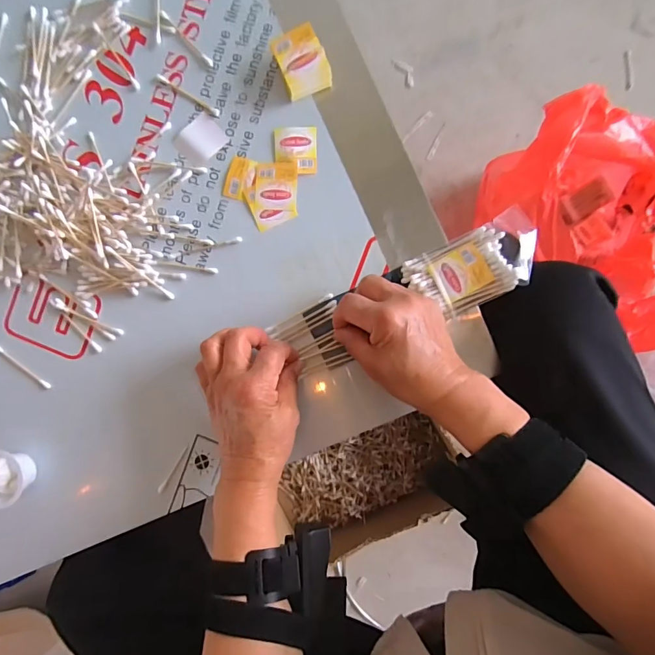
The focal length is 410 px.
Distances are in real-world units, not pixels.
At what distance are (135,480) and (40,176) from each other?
0.309 meters

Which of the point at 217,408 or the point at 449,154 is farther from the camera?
the point at 449,154

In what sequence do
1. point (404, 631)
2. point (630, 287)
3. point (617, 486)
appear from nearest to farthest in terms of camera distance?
1. point (617, 486)
2. point (404, 631)
3. point (630, 287)

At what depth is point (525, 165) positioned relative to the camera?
0.590 meters

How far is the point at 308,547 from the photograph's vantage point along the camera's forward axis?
1.058 feet

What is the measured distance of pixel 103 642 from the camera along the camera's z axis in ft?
1.205

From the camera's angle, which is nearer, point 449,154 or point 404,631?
point 404,631

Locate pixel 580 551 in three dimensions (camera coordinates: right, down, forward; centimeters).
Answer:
(15.8, 14.1, 25.5)

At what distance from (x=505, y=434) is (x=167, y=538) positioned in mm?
350

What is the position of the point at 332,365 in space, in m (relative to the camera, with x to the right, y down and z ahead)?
(0.004, 0.037, 0.389)

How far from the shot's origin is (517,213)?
1.188ft

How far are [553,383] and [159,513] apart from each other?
1.227 ft

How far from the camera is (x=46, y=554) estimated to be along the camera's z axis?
394mm

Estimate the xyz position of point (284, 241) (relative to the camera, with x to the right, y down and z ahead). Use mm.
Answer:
(-41, -80, 396)

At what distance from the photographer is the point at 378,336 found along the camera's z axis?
1.032 feet

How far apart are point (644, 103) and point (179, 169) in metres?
0.907

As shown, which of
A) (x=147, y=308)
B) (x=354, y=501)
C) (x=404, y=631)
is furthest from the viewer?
(x=354, y=501)

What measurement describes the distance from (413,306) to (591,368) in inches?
5.64

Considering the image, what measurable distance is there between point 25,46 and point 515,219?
1.616 ft

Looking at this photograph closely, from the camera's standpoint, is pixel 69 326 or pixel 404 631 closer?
pixel 404 631

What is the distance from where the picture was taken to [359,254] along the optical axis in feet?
1.277

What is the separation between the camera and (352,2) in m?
0.873

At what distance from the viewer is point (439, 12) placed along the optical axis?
874mm
